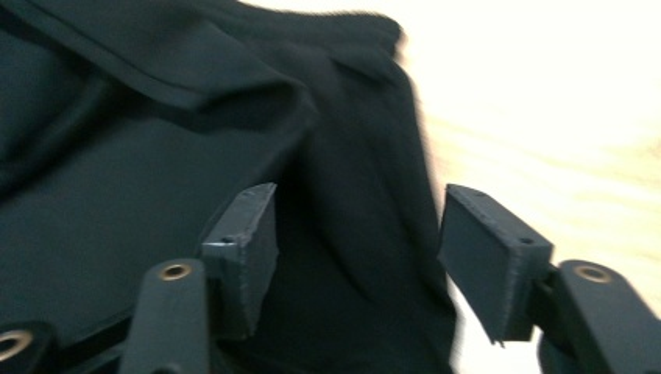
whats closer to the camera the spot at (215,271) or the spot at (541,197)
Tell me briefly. The spot at (215,271) is nearer.
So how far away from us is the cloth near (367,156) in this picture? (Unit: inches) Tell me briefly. Its depth is about 7.4 inches.
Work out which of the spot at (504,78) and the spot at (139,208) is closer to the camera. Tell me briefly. The spot at (139,208), it seems.
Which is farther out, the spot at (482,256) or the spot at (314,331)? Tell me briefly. The spot at (314,331), it's more distant.
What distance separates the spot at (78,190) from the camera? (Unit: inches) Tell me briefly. It's roughly 7.1 inches from the lens.
